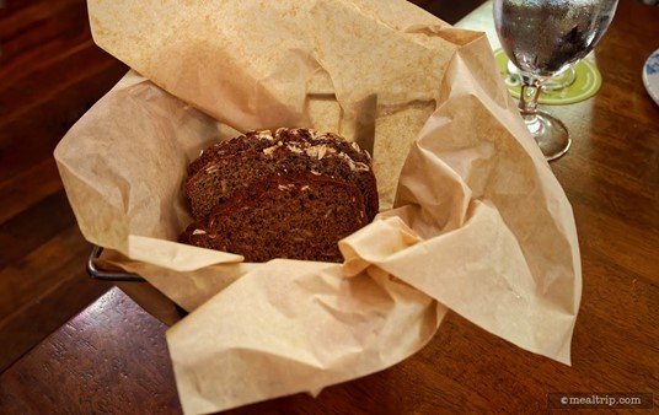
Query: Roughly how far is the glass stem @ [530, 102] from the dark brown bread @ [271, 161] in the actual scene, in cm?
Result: About 22.0 cm
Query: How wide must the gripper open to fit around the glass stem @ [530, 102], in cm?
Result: About 1.2 cm
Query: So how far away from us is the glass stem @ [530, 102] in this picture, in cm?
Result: About 72.3 cm
